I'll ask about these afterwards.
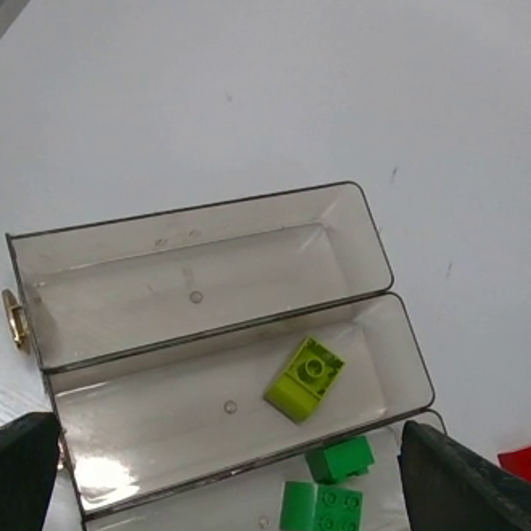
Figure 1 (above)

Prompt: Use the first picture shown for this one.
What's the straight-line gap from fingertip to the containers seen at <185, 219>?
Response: About 298mm.

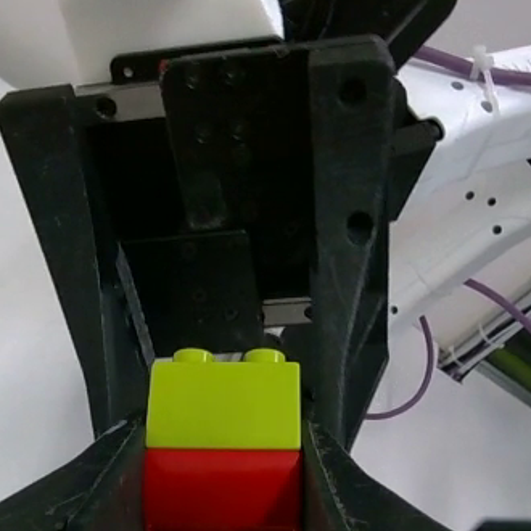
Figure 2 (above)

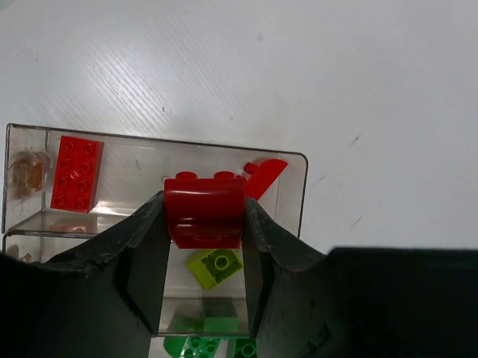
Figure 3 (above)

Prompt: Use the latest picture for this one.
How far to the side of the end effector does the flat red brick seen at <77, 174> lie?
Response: Estimate: 116mm to the left.

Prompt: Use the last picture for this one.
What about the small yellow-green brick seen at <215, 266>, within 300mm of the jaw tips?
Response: Yes.

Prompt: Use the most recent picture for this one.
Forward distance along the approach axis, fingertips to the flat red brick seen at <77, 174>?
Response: 85mm in the pointing direction.

